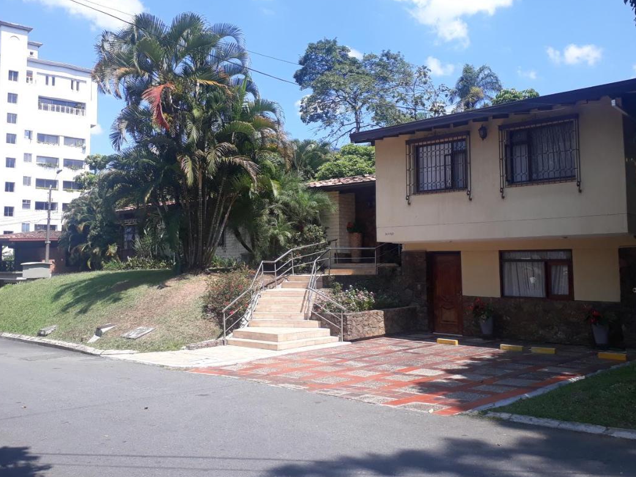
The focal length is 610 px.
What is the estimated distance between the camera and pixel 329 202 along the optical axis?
71.2 feet

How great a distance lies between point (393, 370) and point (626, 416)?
4664 millimetres

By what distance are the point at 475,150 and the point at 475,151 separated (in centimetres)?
2

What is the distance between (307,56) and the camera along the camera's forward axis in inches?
1609

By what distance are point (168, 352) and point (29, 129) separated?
56.4m

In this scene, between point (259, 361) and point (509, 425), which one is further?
point (259, 361)

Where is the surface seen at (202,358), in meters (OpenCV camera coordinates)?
(-2.66, 2.78, 14.24)

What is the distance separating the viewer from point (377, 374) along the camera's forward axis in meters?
11.8

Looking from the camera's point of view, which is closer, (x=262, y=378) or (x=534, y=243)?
(x=262, y=378)

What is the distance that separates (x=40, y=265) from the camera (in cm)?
3335

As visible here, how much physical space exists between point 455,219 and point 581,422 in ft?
25.9

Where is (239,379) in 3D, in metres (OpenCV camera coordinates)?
(-1.48, 2.66, 11.65)

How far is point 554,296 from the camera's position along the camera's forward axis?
15.7 metres

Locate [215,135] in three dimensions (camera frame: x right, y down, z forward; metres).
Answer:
(-3.29, -3.32, 19.56)

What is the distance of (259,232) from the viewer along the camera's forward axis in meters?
20.9

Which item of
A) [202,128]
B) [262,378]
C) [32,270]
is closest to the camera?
[262,378]

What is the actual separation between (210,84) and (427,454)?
15.0 m

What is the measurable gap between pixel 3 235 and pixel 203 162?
3336 cm

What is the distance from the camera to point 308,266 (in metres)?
21.2

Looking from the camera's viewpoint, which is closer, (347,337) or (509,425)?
(509,425)

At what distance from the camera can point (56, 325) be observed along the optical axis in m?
19.4

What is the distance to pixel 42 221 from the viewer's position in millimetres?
62960

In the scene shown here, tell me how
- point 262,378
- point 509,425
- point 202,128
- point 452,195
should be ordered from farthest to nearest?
point 202,128 → point 452,195 → point 262,378 → point 509,425
